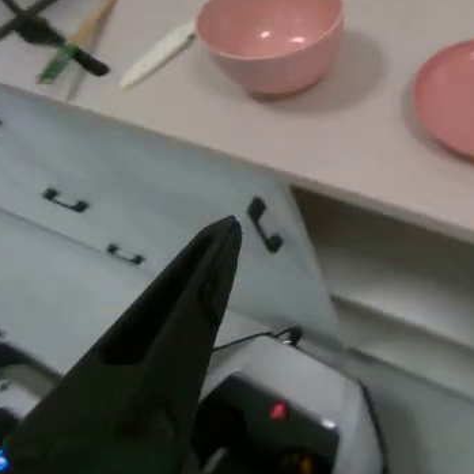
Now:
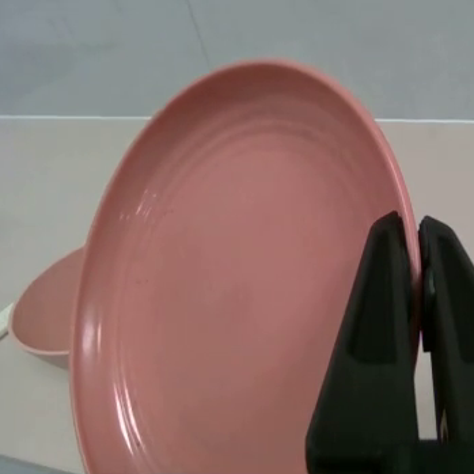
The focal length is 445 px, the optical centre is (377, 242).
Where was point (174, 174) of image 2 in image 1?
out of view
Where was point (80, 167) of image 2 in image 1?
out of view
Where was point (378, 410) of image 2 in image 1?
on the gripper
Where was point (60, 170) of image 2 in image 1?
out of view
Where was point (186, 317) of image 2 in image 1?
out of view
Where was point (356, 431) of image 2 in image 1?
on the gripper
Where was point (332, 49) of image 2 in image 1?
out of view
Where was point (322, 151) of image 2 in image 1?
out of view
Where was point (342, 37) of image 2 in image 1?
out of view
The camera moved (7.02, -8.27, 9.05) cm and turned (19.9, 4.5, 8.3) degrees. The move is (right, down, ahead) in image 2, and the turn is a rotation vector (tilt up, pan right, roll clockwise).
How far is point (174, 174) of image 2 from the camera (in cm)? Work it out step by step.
In image 1: out of view, so can't triangulate
Estimated depth ≈ 18.3 cm
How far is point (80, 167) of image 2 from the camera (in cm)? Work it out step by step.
In image 1: out of view, so can't triangulate
Estimated depth ≈ 71.3 cm
